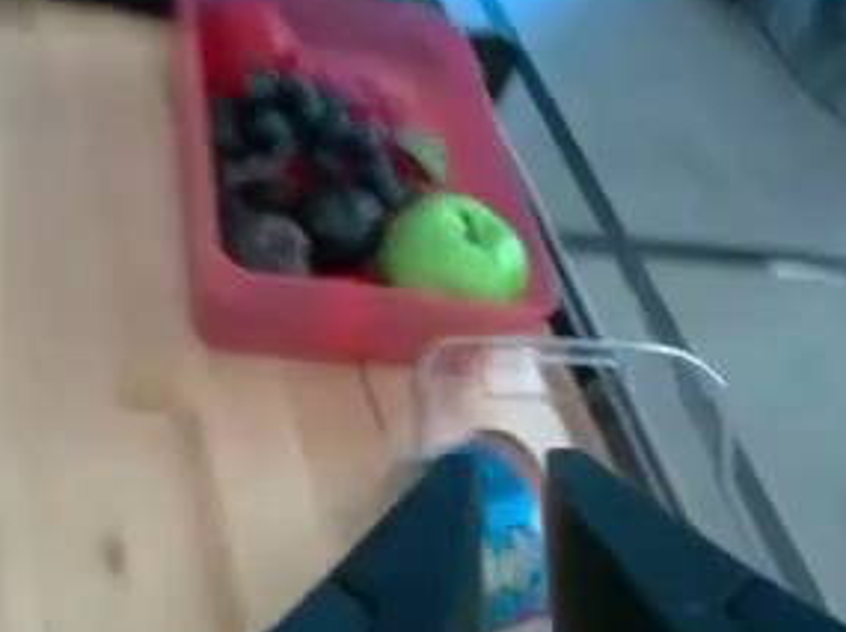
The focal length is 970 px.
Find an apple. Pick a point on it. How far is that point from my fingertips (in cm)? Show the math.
Where the fingertips would meet: at (534, 507), depth ≈ 10.9 cm
Apple: at (455, 247), depth ≈ 49.4 cm
Forward = object depth - fingertip depth = 49.4 - 10.9 = 38.5 cm
Right of the fingertips ≈ -0.3 cm
Down from the fingertips ≈ -6.6 cm
Total distance = √(forward² + right² + down²) = √(38.5² + (-0.3)² + (-6.6)²) = 39.1 cm
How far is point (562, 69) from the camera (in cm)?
265.0
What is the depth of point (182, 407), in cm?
45.0
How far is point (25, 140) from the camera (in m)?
0.511
